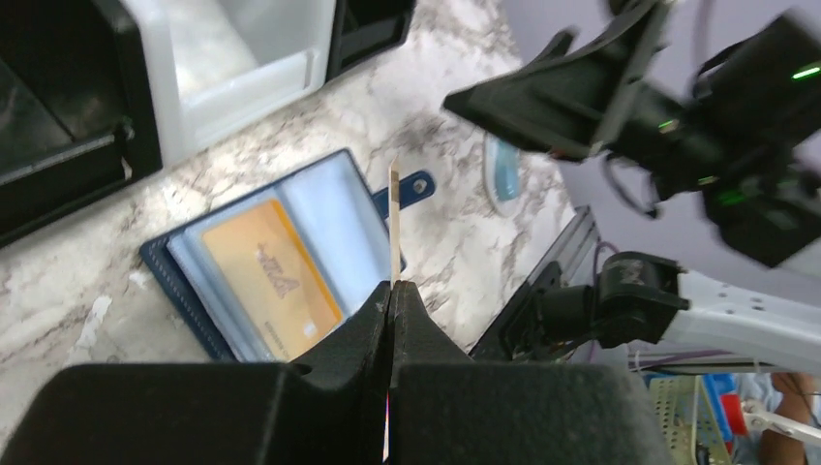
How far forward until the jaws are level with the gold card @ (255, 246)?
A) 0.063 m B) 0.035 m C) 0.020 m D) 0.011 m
A
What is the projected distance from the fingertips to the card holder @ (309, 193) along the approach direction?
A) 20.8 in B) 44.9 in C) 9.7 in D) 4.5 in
D
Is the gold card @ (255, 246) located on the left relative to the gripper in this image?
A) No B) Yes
B
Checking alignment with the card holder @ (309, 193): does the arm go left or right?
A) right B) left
B
